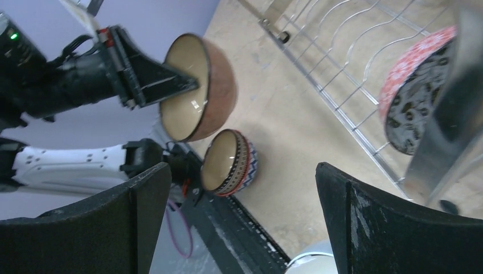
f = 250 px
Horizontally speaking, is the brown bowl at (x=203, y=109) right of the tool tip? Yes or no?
no
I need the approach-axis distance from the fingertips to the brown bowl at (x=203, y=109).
about 11 cm
